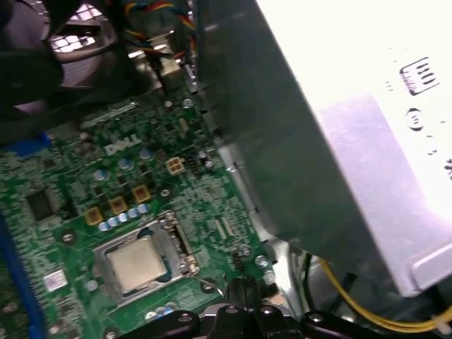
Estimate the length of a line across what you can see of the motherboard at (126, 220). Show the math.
Actual size ~ 16.2 cm
Opposite edges: (21, 265), (231, 177)
Size in pixels = sqrt((231 - 21)**2 + (265 - 177)**2) = 228 px
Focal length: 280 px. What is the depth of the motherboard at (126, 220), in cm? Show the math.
Distance from the camera = focal length * actual size / size in pixels = 280 * 16.2 / 228 = 19.9 cm
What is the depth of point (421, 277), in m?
0.07
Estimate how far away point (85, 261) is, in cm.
19.8
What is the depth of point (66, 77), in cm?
14.6
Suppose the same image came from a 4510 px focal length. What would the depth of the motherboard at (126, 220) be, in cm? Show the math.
Distance from the camera = focal length * actual size / size in pixels = 4510 * 16.2 / 228 = 320.4 cm
